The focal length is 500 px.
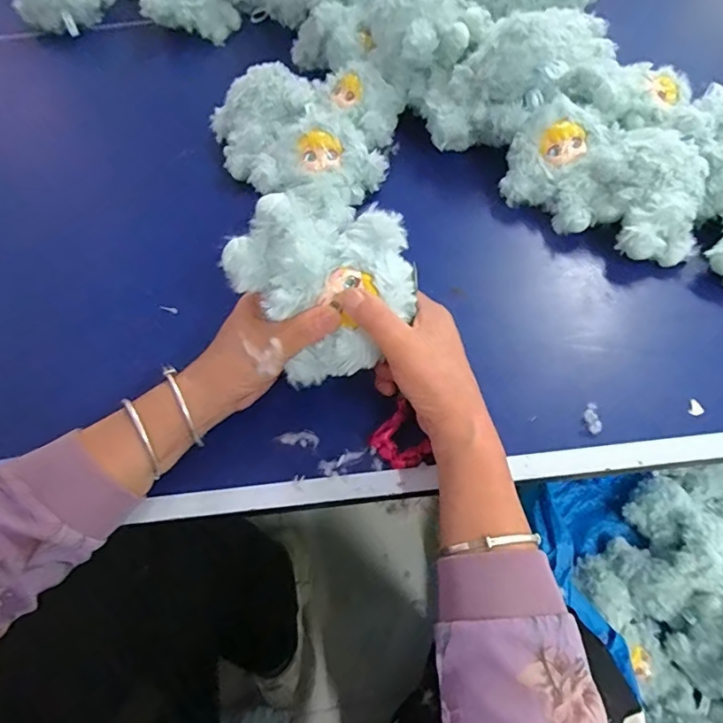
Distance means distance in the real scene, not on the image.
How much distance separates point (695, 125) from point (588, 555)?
643 mm

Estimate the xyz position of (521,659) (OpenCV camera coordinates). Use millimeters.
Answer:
(90, 167, 272)

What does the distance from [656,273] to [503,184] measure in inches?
6.79

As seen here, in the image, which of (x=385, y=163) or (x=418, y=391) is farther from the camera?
(x=385, y=163)

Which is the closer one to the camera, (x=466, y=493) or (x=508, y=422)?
(x=466, y=493)

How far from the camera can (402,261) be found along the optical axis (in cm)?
36.4

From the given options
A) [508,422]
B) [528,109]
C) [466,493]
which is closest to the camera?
[466,493]

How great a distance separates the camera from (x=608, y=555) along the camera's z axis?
0.802 meters

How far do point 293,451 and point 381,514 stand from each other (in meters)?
0.524

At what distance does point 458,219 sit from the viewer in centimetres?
50.1

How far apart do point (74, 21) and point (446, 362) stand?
2.627 ft

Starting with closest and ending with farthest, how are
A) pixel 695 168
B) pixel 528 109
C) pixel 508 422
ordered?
1. pixel 508 422
2. pixel 695 168
3. pixel 528 109

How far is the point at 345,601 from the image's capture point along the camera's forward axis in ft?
2.759

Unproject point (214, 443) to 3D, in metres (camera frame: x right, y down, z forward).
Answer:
(-0.117, 0.066, 0.403)

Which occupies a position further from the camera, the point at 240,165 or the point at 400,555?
the point at 400,555

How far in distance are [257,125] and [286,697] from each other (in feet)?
2.487

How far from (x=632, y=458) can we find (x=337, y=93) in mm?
481

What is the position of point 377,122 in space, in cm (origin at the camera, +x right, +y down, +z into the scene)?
(1.8, -26.1, 54.0)

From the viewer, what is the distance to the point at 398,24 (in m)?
0.513

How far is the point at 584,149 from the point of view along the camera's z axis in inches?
18.71

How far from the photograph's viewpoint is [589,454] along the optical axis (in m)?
0.378

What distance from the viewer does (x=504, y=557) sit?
30.2 centimetres

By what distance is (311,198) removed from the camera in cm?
48.2
